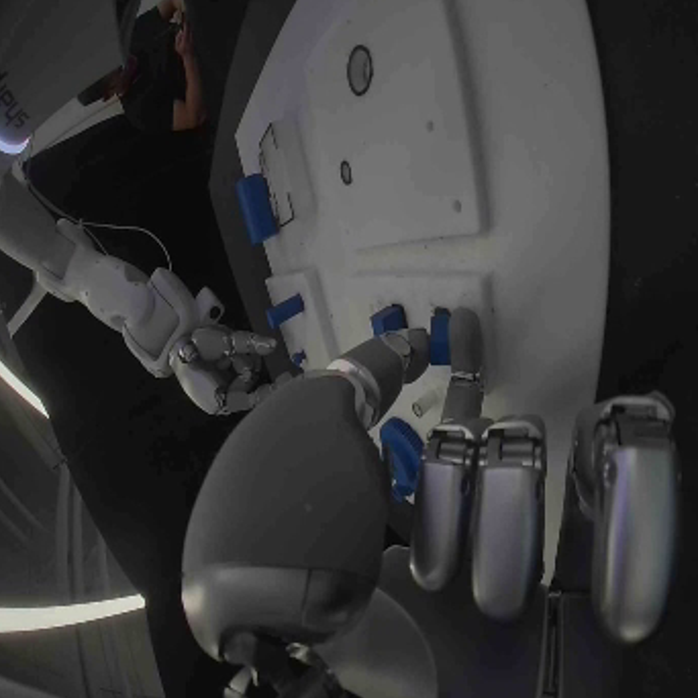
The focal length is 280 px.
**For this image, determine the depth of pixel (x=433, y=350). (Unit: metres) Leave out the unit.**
0.123

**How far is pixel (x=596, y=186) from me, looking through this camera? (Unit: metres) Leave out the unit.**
0.060

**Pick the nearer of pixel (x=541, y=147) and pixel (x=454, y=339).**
pixel (x=541, y=147)

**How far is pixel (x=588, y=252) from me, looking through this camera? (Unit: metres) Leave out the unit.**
0.070

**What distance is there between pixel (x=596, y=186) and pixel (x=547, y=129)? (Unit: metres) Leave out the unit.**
0.023

